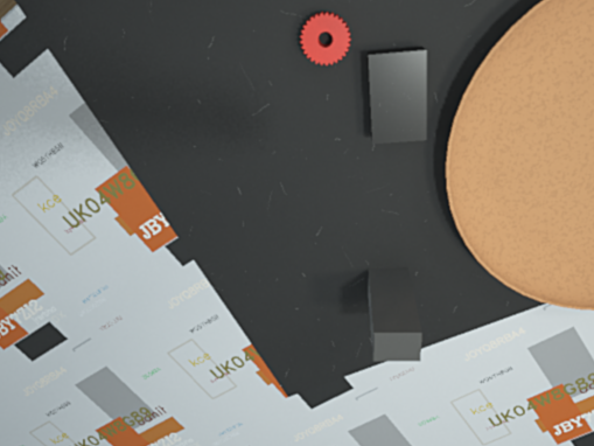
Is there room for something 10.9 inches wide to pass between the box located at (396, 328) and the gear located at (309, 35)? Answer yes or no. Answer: no
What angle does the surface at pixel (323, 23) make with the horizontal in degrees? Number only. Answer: 0
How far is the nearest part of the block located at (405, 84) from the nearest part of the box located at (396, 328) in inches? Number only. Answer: 4.7
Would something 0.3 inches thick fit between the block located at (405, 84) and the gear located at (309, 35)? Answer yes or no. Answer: yes
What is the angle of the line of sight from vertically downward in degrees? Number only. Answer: 26
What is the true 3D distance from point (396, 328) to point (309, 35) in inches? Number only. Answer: 8.6
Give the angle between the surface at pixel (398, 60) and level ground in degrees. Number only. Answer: 0
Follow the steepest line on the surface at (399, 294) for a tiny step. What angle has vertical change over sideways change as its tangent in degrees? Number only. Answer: 90
